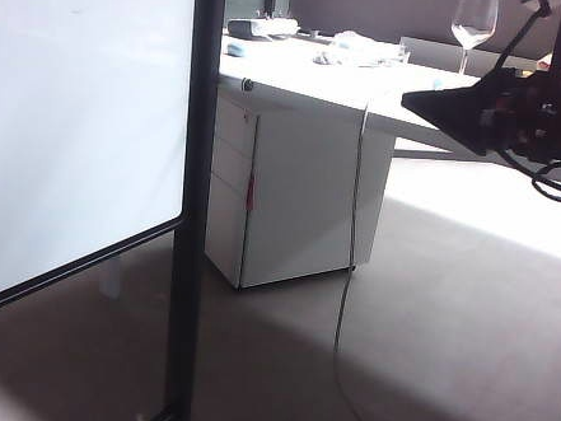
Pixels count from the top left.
Q: Tell me how much more distant the drawer cabinet located at (295, 190) is than the surface at (546, 29).
a. 1.1 feet
b. 0.3 feet
c. 0.6 feet
A: a.
Q: Tell me how much more distant the surface at (309, 243) is than the surface at (466, 366).
a. 0.8 feet
b. 0.4 feet
A: a.
Q: Tell me how much more distant the surface at (284, 411) is than the surface at (480, 5).
a. 6.6 feet
b. 0.9 feet
c. 1.8 feet
d. 3.4 feet
A: b.
Q: Work out how far the surface at (365, 345) is from the camera's viewpoint.
a. 5.5 feet
b. 1.7 feet
c. 2.5 feet
d. 3.7 feet
A: a.
Q: What's the depth of the surface at (90, 281) in this frame?
a. 3.0 feet
b. 6.1 feet
A: b.
